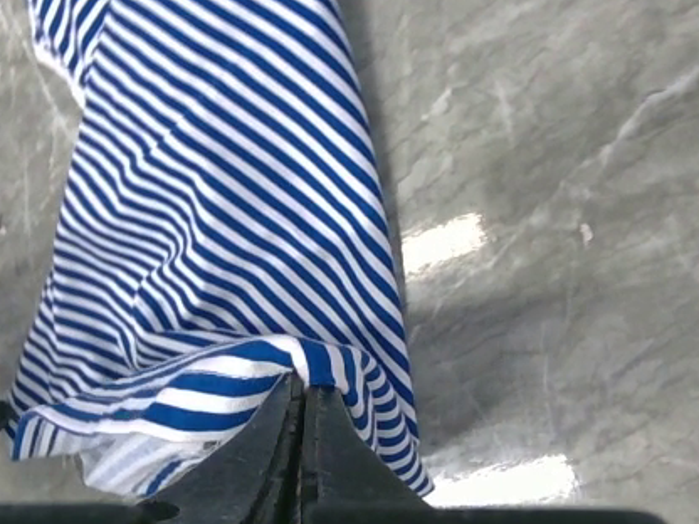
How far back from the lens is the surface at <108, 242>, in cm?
Around 36.0cm.
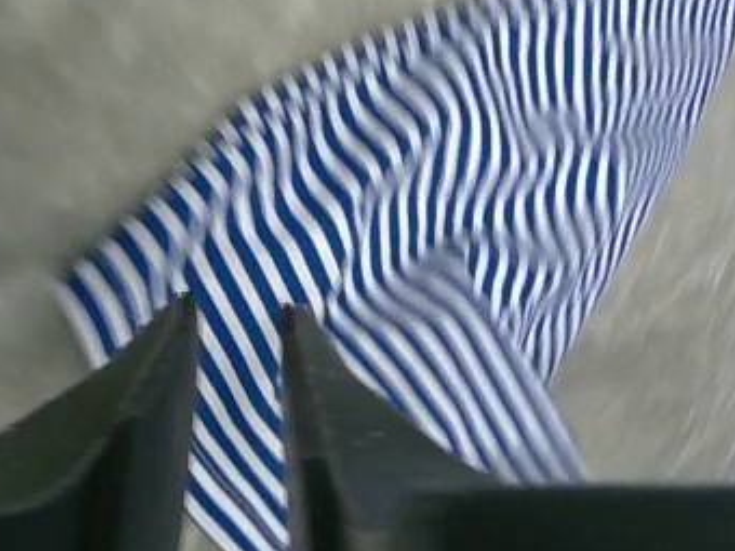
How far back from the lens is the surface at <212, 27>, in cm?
Around 25.8cm.
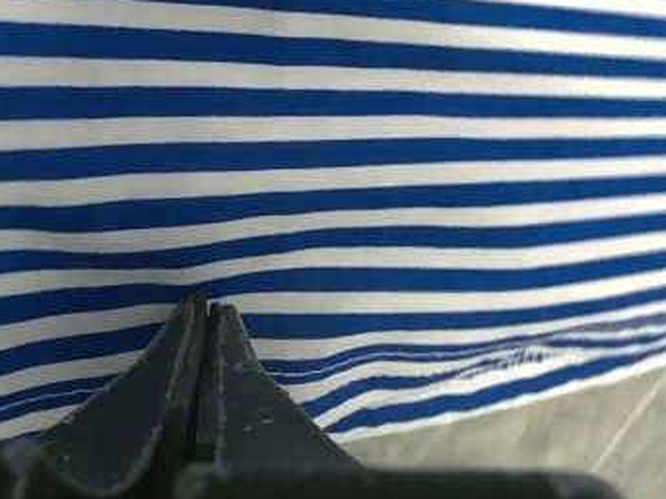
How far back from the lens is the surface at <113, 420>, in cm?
Around 8.5cm.
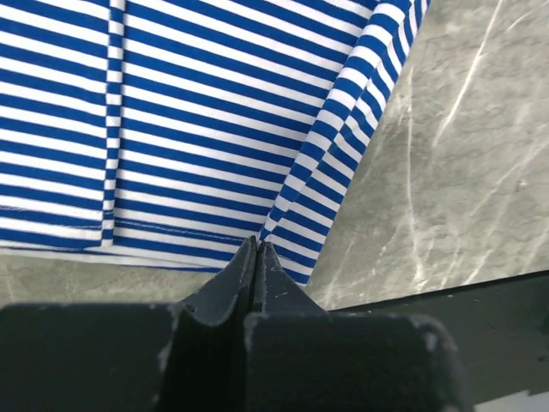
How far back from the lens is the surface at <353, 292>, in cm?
Around 22.1cm.
